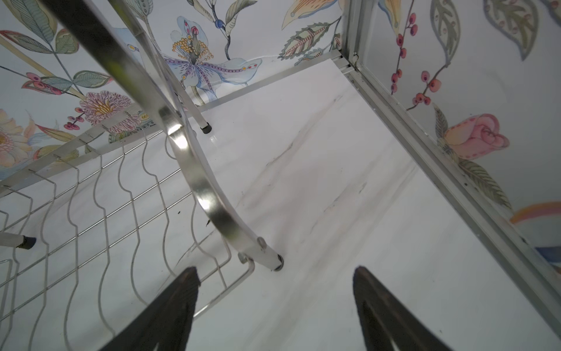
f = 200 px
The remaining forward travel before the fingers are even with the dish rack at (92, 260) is 12.1 centimeters.
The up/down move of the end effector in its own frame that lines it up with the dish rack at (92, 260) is 13.4 centimeters down.
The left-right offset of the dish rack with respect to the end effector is 23.8 centimeters left.
